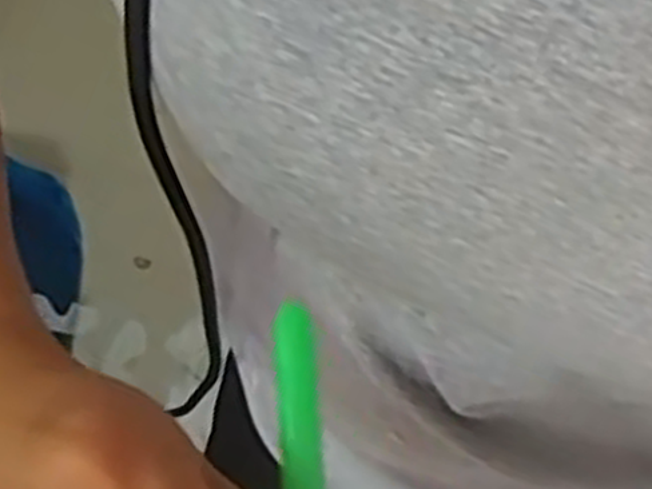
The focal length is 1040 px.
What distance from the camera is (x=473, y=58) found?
205 millimetres

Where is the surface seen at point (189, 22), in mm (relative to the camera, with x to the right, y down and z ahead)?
(-28, -47, 241)

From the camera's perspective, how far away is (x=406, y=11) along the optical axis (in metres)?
0.207

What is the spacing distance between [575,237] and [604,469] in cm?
13.3

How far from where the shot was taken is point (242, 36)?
0.230 m

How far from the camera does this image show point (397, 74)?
0.704 feet

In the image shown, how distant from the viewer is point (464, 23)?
0.201 m

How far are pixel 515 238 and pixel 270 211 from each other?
6.8 cm

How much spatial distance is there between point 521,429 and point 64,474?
0.584 ft

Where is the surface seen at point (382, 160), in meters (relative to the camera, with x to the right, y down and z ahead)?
(0.013, -0.017, 0.227)

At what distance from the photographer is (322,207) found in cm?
24.5

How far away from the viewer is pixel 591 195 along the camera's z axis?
208mm

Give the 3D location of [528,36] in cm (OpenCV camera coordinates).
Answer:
(3.9, -3.8, 19.7)

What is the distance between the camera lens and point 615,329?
8.74 inches

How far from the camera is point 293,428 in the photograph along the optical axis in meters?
0.204
